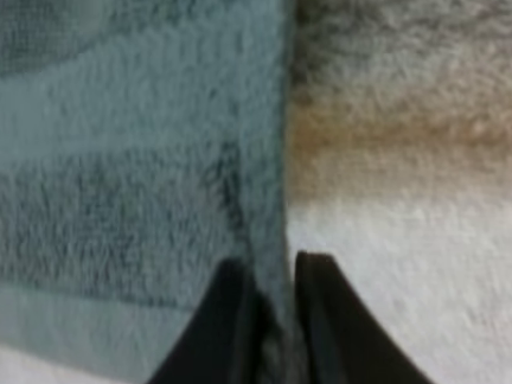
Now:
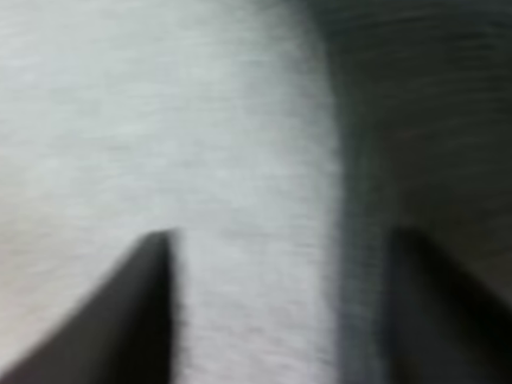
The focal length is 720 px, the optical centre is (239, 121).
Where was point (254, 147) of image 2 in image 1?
out of view
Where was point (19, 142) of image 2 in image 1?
out of view
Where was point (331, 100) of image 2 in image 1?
out of view
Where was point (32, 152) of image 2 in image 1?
out of view
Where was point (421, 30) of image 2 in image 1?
out of view
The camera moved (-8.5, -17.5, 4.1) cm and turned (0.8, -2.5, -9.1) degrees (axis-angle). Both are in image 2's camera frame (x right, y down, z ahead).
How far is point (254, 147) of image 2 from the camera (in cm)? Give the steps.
Same point in image 1: out of view, so can't triangulate
Depth by eye ≈ 20.2 cm
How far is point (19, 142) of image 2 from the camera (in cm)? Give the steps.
Same point in image 1: out of view, so can't triangulate
Depth by eye ≈ 28.4 cm
